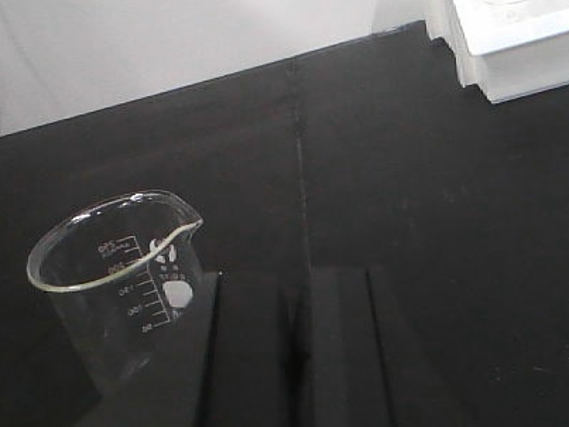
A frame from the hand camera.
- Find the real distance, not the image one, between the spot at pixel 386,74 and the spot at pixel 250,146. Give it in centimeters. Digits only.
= 15.9
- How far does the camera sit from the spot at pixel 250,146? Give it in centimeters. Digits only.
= 61.6
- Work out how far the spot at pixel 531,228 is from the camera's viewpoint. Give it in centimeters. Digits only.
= 40.8
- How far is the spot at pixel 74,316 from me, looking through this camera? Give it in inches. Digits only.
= 12.7
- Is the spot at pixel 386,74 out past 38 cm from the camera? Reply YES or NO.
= YES
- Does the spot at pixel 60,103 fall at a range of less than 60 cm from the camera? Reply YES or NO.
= NO
